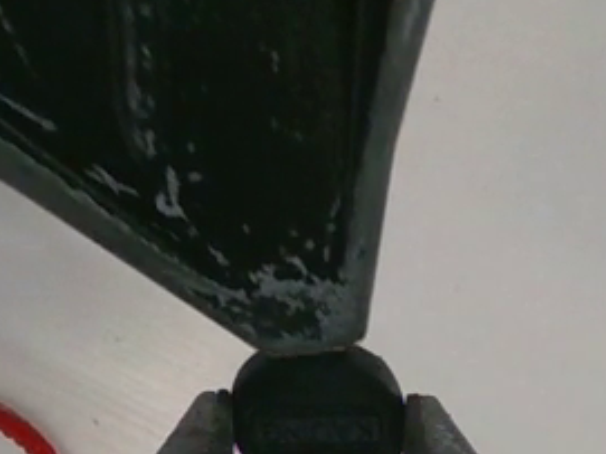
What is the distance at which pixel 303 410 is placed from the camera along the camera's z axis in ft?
0.47

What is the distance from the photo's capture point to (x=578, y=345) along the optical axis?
203mm

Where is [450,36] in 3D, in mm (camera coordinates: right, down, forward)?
(31, -39, 202)

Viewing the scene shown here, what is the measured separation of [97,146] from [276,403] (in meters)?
0.06

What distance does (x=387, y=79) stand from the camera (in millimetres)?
90

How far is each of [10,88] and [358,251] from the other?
0.04m

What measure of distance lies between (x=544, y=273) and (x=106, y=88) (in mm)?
137

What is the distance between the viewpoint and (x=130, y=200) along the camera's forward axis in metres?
0.09

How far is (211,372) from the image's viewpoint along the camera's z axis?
22.8 cm

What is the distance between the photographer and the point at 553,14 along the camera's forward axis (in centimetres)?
19.5

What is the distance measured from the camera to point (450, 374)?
0.21m

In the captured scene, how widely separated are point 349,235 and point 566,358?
0.12 m

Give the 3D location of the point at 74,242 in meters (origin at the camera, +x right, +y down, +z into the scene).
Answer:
(-0.054, 0.004, 0.232)

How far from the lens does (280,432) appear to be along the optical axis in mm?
143

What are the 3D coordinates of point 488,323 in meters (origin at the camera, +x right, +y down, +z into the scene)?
(0.041, 0.021, 0.208)

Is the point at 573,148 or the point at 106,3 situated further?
the point at 573,148

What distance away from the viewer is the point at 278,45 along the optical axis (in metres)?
0.09

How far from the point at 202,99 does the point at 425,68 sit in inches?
4.82
